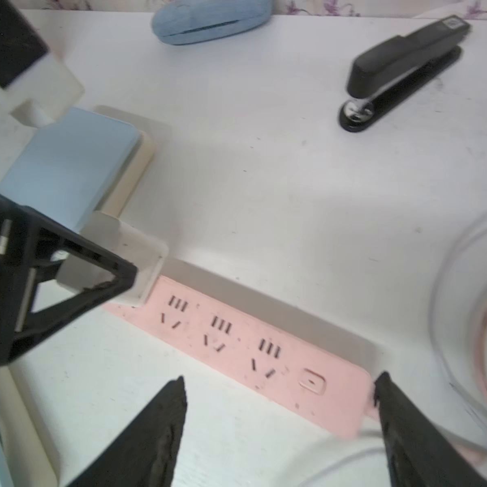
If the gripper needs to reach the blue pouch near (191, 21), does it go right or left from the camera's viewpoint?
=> left
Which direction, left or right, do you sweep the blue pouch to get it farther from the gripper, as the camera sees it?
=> left
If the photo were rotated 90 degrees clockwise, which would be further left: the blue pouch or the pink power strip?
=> the pink power strip
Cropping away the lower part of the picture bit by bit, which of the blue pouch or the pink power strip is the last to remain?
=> the blue pouch
